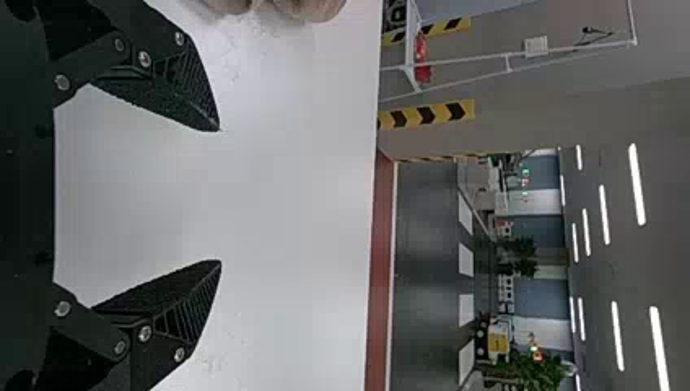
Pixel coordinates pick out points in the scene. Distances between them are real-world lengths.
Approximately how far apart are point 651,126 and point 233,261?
2.787 m

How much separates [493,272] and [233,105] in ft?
44.109

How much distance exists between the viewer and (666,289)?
4.489 metres

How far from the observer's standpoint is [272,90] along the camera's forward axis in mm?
368

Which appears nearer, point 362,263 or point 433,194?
point 362,263

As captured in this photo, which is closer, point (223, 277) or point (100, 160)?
point (100, 160)

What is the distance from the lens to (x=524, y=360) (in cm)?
791.5

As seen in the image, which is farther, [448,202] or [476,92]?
[448,202]

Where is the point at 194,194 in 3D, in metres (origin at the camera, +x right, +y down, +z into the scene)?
(-0.122, 0.000, 0.275)

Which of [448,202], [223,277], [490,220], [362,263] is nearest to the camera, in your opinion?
[223,277]

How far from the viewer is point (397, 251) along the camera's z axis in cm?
327.8

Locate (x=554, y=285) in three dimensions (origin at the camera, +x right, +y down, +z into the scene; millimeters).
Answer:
(7673, 3457, 13213)

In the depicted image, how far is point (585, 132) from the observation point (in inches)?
91.95

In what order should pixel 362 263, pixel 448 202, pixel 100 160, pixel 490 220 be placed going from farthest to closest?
pixel 490 220
pixel 448 202
pixel 362 263
pixel 100 160

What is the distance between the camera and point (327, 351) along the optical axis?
1.452 ft

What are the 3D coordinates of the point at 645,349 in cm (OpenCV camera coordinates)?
(449.4, 236.7, 534.4)

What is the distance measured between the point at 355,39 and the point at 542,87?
1.847 metres

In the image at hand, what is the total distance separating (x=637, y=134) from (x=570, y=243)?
455.00 inches

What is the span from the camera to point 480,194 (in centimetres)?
809.5

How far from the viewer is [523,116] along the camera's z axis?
7.165 ft

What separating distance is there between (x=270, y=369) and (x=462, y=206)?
7.214 meters

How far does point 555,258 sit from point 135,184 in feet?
50.202

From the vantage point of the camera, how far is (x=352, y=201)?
52.8cm
